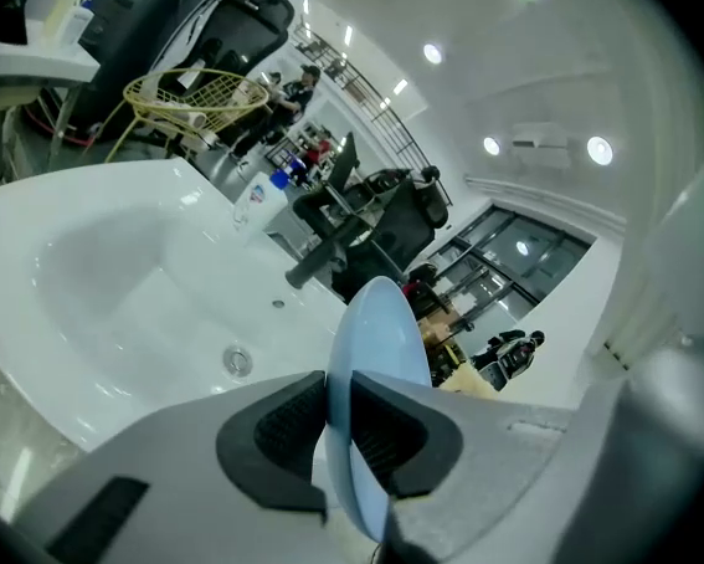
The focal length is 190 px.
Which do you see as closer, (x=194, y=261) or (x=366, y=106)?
(x=194, y=261)

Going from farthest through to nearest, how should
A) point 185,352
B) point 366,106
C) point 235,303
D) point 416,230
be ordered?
point 366,106 > point 416,230 > point 235,303 > point 185,352

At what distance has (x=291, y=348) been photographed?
341 millimetres

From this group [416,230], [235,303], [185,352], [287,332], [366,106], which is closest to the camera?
[185,352]

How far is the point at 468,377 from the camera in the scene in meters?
0.232

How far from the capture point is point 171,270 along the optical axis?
22.2 centimetres

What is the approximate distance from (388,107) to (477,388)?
6511 mm

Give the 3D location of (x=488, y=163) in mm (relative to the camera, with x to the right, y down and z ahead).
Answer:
(4105, -3443, 4399)

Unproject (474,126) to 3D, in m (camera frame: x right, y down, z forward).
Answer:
(3.568, -4.326, 3.909)

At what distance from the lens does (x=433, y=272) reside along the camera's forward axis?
4671 mm

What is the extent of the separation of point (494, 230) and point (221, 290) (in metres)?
5.999

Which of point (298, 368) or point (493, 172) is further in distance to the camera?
point (493, 172)

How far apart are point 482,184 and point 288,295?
6.762 m

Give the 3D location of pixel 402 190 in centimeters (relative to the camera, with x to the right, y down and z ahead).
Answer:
(27.2, -47.4, 91.5)

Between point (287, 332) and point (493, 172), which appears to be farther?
point (493, 172)

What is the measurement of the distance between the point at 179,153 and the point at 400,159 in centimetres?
561.0

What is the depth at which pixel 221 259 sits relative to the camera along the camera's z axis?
10.22 inches

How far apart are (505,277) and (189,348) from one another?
4.873m

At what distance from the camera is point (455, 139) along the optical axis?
4.545 metres

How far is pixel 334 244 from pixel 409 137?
629.4 centimetres

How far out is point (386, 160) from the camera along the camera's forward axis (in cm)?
489.9

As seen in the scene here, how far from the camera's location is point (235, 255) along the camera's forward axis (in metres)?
0.274

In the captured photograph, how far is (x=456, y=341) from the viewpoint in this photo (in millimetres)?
3491
